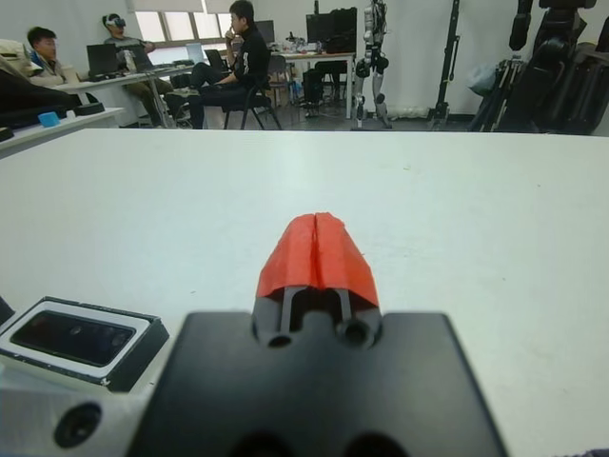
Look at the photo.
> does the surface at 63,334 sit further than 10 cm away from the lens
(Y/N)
Y.
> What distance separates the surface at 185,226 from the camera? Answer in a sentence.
The surface at 185,226 lies at roughly 33 cm from the camera.
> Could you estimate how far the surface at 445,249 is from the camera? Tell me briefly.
The depth at the surface at 445,249 is 26 cm.
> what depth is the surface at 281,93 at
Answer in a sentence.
The z-distance from the camera to the surface at 281,93 is 312 cm.
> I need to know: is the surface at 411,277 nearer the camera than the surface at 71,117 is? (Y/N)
Y.
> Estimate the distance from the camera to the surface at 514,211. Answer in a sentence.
The surface at 514,211 lies at roughly 31 cm from the camera.
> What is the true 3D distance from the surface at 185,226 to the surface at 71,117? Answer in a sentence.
The estimated distance from the surface at 71,117 to the surface at 185,226 is 109 cm.
